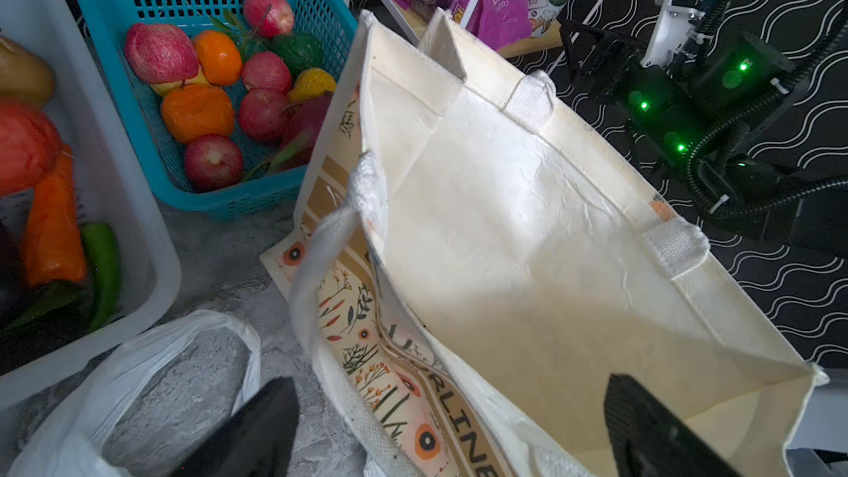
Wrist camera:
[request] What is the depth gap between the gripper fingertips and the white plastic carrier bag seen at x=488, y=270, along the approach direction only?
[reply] about 24.4 centimeters
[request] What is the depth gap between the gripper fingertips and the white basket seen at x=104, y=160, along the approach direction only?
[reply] about 22.2 centimeters
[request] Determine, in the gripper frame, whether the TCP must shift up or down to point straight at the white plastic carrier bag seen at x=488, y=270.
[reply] down
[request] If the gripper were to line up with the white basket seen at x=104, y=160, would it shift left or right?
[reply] left
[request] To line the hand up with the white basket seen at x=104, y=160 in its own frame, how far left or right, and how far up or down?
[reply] left: 28.5 centimeters, then down: 2.9 centimeters
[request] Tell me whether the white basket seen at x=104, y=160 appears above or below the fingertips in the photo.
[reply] above
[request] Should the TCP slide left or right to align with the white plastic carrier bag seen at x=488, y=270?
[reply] right
